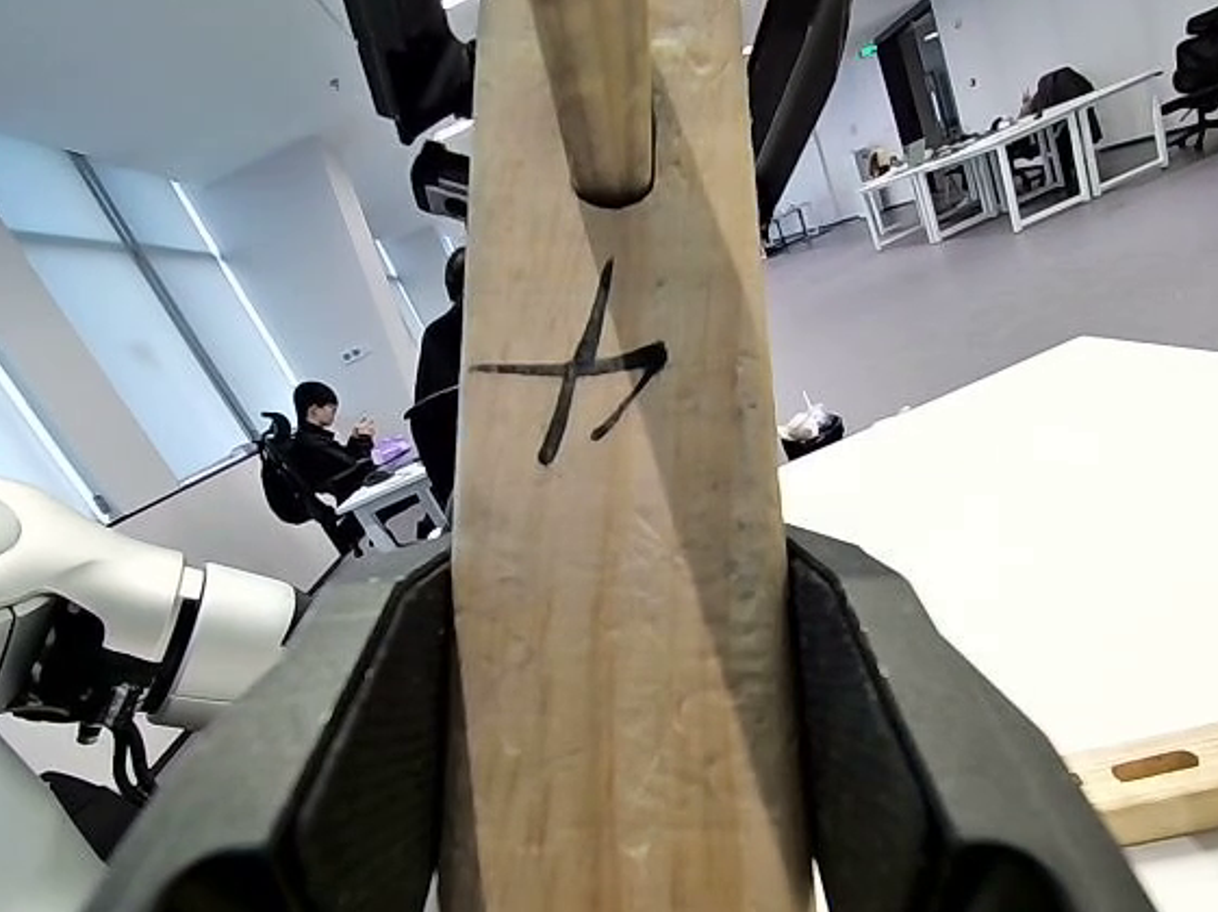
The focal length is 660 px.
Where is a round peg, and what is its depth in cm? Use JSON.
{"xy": [593, 68], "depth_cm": 7.8}
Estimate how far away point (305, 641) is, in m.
0.067
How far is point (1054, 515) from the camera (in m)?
0.481
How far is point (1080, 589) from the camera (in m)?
0.403
